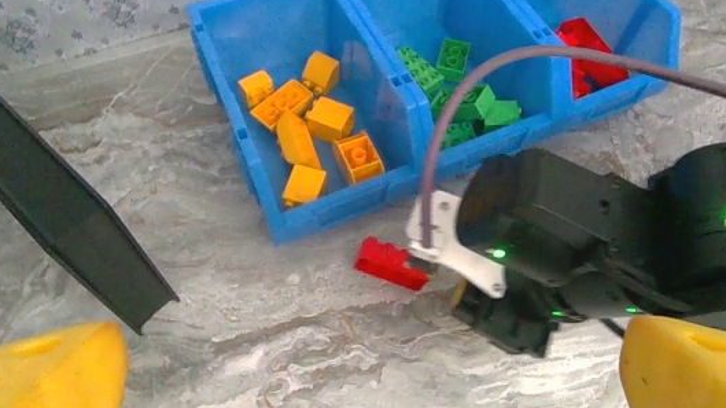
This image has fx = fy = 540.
The left-right offset of the orange lego at (358, 160) with respect to the end effector is 1 centimeter left.
Counting only the direction the gripper points, the orange lego at (358, 160) is ahead of the jaw tips by 39 centimeters.
